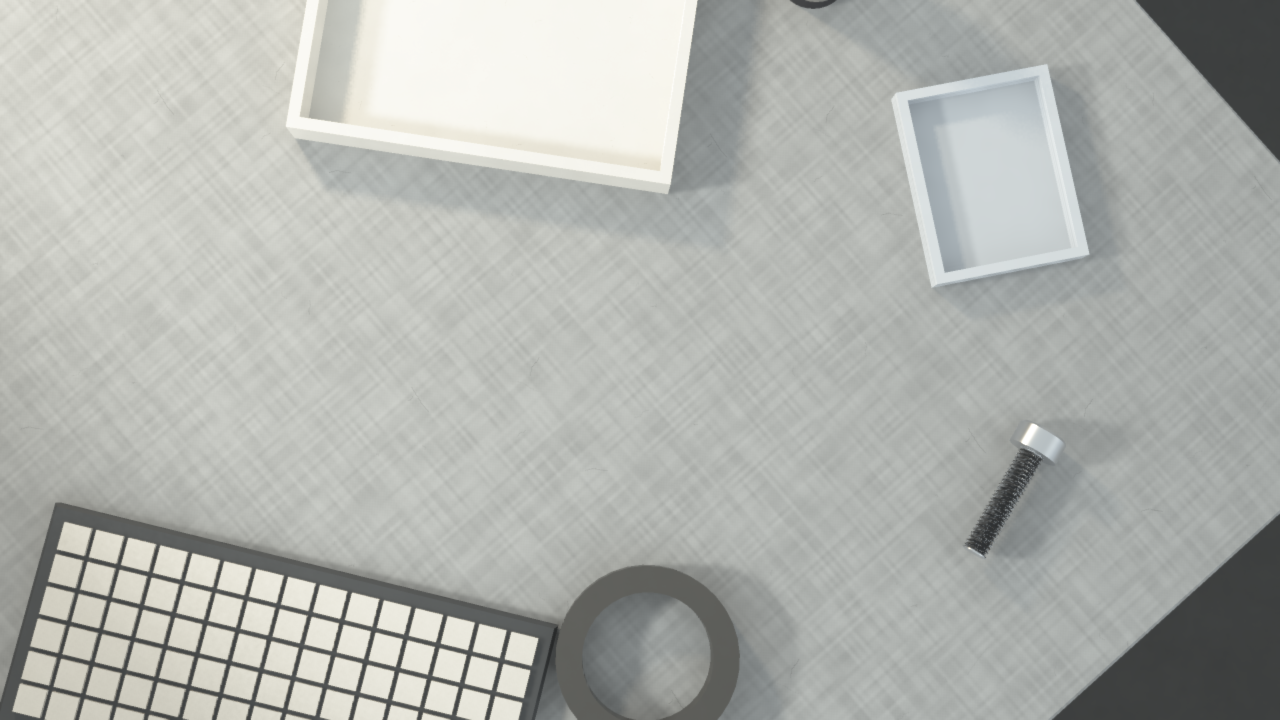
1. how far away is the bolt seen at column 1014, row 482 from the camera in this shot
The bolt seen at column 1014, row 482 sits about 102.9 centimetres away.
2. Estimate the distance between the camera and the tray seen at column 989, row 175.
I'd say 106.2 centimetres.
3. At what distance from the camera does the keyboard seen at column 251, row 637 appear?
Close to 101.0 centimetres.
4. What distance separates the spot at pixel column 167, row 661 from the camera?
Estimated at 100.7 centimetres.
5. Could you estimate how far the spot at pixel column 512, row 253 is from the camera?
Roughly 105.1 centimetres from the viewpoint.
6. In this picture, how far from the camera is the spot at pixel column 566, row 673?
Roughly 100.7 centimetres.
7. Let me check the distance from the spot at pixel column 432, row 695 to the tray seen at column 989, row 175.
Looks like 45.4 centimetres.
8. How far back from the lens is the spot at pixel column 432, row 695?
It's 101.0 centimetres away.
